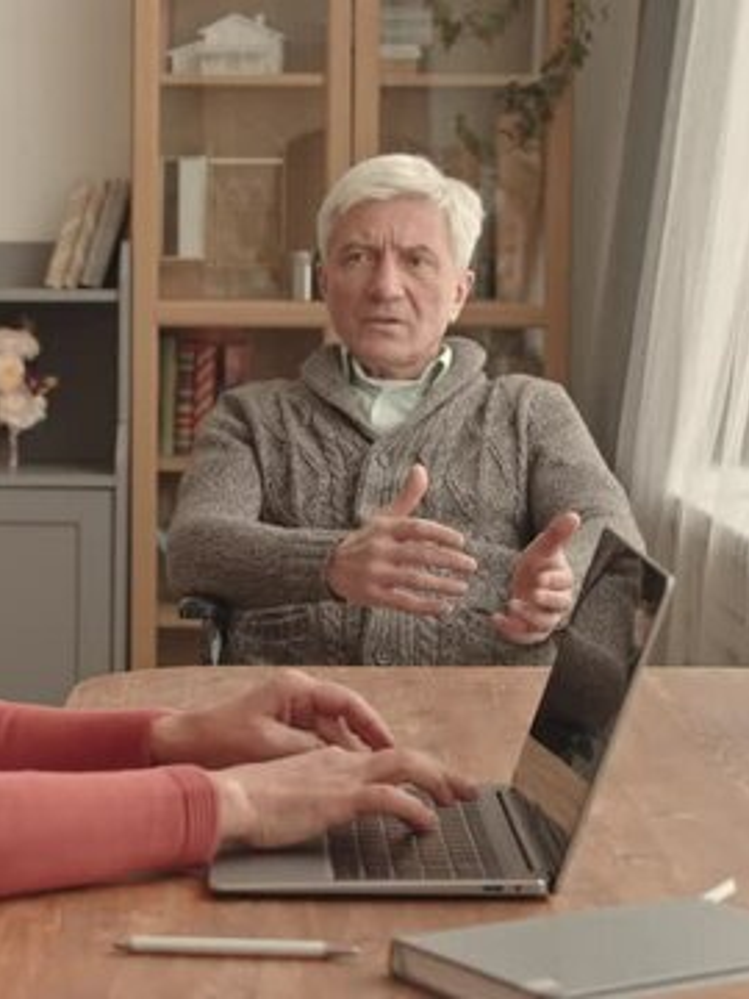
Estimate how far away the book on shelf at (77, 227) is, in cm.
492.2
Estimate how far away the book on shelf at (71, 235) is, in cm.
493.4
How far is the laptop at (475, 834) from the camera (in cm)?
185.0
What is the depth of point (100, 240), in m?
4.918
